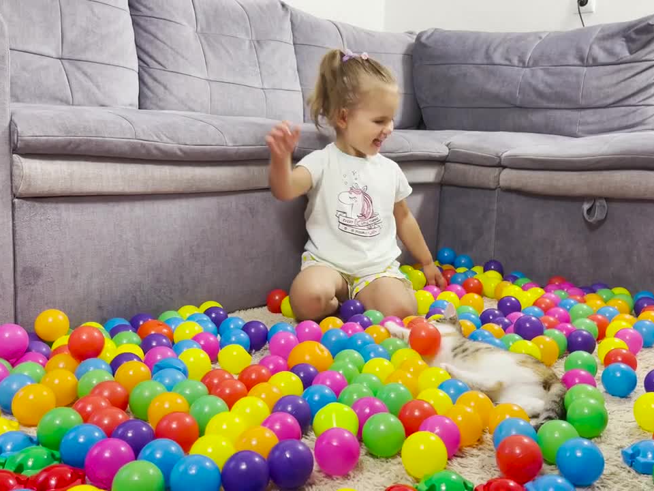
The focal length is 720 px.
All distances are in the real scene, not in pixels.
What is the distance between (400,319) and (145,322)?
2.44 ft

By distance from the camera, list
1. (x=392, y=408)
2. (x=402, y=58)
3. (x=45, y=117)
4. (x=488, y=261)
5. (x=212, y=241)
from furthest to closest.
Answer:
(x=402, y=58), (x=488, y=261), (x=212, y=241), (x=45, y=117), (x=392, y=408)

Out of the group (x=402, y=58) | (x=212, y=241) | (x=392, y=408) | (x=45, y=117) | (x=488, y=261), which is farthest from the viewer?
(x=402, y=58)

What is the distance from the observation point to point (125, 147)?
188 cm

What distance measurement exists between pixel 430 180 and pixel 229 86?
93cm

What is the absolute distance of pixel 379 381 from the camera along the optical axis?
5.00 ft

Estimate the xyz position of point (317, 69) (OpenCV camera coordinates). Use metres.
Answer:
(-0.05, -0.83, 3.41)

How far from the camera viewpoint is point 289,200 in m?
2.41

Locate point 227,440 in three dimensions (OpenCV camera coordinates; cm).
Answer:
(-17, 32, 120)

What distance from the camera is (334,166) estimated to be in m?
2.30

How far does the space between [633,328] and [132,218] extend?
4.72 feet

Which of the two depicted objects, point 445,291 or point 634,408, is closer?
point 634,408

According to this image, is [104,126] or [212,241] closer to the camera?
[104,126]

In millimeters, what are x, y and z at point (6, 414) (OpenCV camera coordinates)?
(-651, 343, 1470)

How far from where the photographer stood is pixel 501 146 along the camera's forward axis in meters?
2.87

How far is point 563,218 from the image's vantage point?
8.78 ft

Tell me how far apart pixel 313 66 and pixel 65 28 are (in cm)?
126

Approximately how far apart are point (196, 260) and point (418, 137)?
3.91ft

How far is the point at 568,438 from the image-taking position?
1245 mm

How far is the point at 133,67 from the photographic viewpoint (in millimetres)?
2725

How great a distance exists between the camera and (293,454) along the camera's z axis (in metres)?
1.13

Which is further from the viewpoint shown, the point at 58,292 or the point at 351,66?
the point at 351,66

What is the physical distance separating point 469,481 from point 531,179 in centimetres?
175
